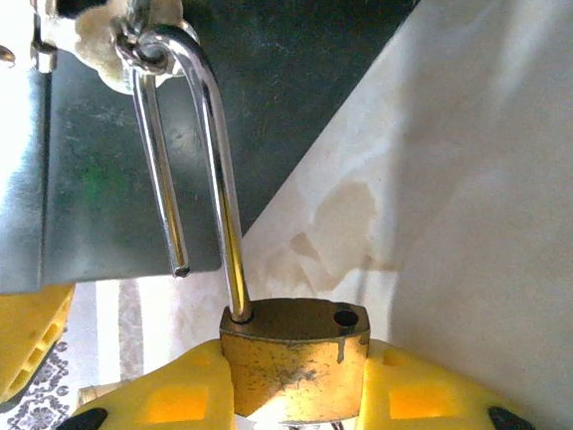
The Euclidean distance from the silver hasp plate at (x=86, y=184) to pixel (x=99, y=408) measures 0.060 metres.
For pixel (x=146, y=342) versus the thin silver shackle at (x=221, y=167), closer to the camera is the thin silver shackle at (x=221, y=167).
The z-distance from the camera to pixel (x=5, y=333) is 0.186 metres.
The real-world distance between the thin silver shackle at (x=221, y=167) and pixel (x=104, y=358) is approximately 0.487 metres.
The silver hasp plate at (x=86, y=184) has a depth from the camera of 0.102 metres.
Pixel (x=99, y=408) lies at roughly 0.064 metres from the camera.
